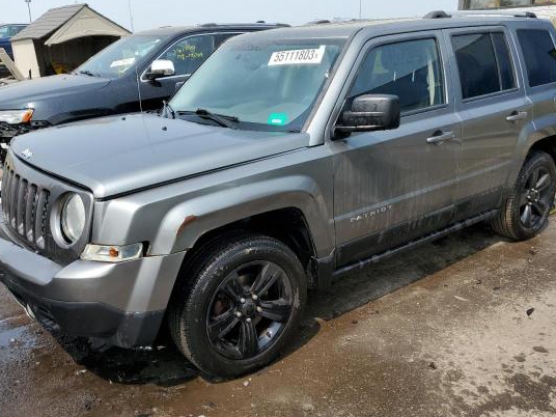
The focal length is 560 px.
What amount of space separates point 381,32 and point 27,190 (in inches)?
91.8

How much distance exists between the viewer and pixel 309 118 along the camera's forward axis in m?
3.24

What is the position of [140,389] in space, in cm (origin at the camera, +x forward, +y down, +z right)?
(308, 100, -76)

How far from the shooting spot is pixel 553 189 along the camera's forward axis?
5254mm

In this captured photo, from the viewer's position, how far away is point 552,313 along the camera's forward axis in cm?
385

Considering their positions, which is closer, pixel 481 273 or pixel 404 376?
pixel 404 376

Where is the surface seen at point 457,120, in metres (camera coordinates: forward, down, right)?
(3.94, -0.62, 1.26)

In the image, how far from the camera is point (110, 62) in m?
6.93

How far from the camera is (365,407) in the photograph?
9.49ft

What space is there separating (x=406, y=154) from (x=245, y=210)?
1.30 metres

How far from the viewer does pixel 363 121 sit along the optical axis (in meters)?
3.11

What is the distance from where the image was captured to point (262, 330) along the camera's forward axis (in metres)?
3.27

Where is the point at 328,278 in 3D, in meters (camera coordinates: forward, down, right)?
(3.42, 0.43, 0.31)

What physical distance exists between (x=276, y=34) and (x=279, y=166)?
1.39 meters

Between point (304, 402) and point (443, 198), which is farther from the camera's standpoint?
point (443, 198)

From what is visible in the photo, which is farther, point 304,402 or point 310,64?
point 310,64

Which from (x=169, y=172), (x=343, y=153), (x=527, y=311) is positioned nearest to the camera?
(x=169, y=172)

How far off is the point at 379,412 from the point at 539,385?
36.8 inches

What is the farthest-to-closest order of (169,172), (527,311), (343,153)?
(527,311)
(343,153)
(169,172)

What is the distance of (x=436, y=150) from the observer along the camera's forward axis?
12.5 feet

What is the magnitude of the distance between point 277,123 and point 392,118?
671mm

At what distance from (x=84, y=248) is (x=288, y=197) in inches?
42.7

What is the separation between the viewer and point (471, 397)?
297 centimetres
